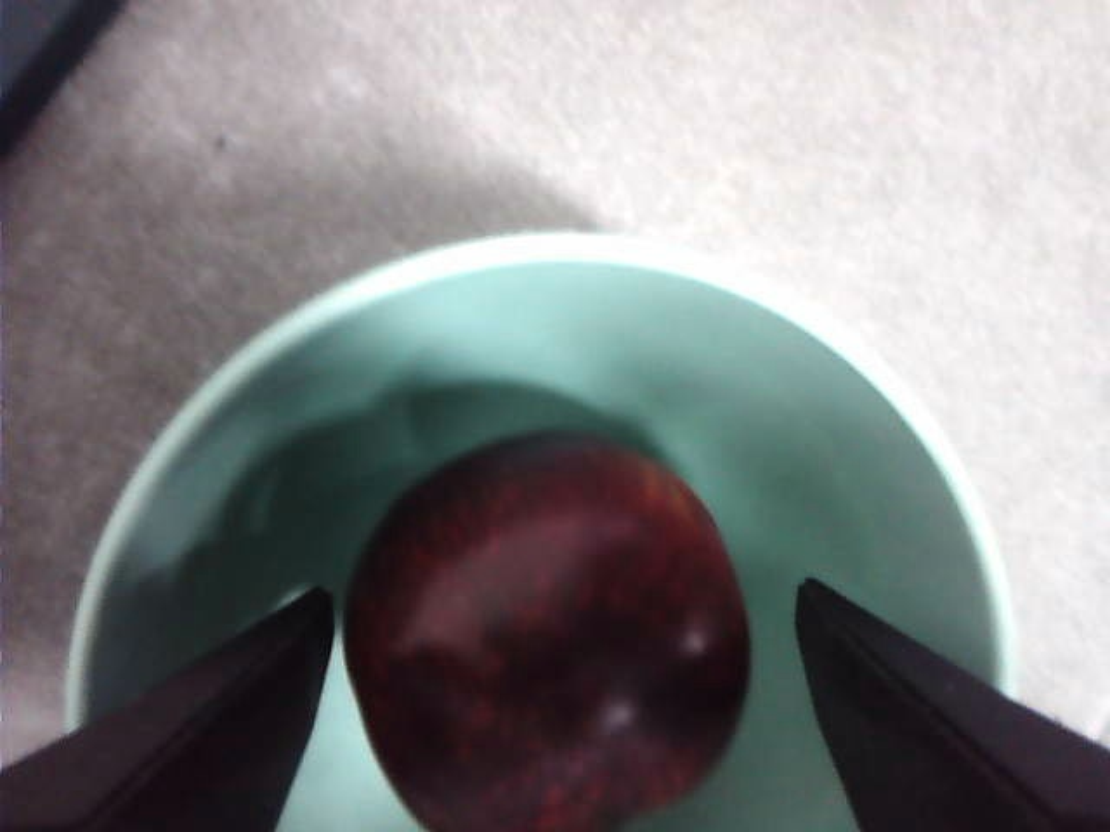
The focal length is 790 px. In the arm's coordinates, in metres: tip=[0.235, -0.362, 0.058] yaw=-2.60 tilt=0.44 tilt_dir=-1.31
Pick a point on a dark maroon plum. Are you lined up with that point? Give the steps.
Dark maroon plum: pixel (547, 635)
Spot straight below the gripper: (574, 606)
Error right in the image: about -0.006 m
Error up in the image: about 0.000 m
Image right, in the arm's axes = (cos(yaw), sin(yaw)) = (cos(-2.60), sin(-2.60)) = (-0.857, -0.516)
Image up, in the arm's axes = (-sin(yaw), cos(yaw)) = (0.516, -0.857)
Move = error right * image right + error up * image up = -0.006 * (-0.857, -0.516) + 0.000 * (0.516, -0.857) = (0.005, 0.003) m
Goal = tip + move = (0.235, -0.362) + (0.005, 0.003) = (0.240, -0.359) m
Length of the move = sqrt(0.005^2 + 0.003^2) = 0.006 m
Lined up (within 0.02 m)? 0.006 < 0.02, so yes
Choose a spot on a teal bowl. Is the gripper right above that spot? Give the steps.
Teal bowl: pixel (573, 330)
Spot straight below the gripper: (574, 606)
Error right in the image: about 0.000 m
Error up in the image: about 0.043 m
Image right, in the arm's axes = (cos(yaw), sin(yaw)) = (cos(-2.60), sin(-2.60)) = (-0.857, -0.516)
Image up, in the arm's axes = (-sin(yaw), cos(yaw)) = (0.516, -0.857)
Move = error right * image right + error up * image up = 0.000 * (-0.857, -0.516) + 0.043 * (0.516, -0.857) = (0.022, -0.037) m
Goal = tip + move = (0.235, -0.362) + (0.022, -0.037) = (0.257, -0.399) m
Length of the move = sqrt(0.022^2 + (-0.037)^2) = 0.043 m
Lined up (within 0.02 m)? 0.043 >= 0.02, so no
